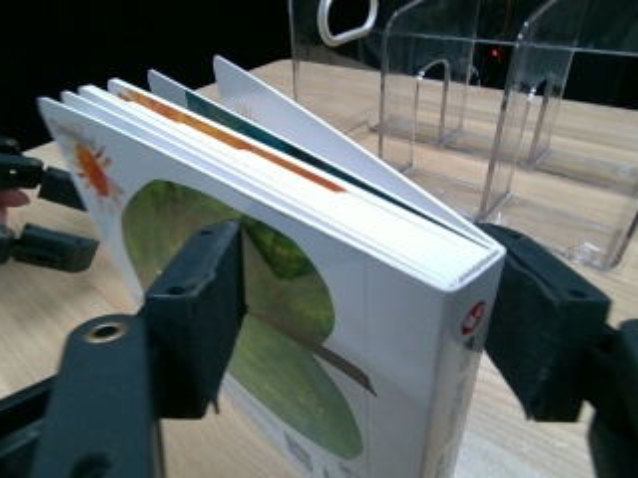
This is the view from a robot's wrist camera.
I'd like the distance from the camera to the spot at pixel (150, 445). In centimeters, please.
Approx. 4.9 cm.

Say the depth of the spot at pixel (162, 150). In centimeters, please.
Approx. 12.9 cm.

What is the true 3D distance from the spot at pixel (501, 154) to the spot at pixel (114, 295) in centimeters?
Approx. 25.0 cm.

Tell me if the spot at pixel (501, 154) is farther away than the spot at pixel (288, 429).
Yes.

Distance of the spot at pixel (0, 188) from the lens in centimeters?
Approx. 27.3 cm.

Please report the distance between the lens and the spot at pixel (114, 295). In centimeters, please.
Approx. 26.2 cm.

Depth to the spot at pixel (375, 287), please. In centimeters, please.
Approx. 8.2 cm.

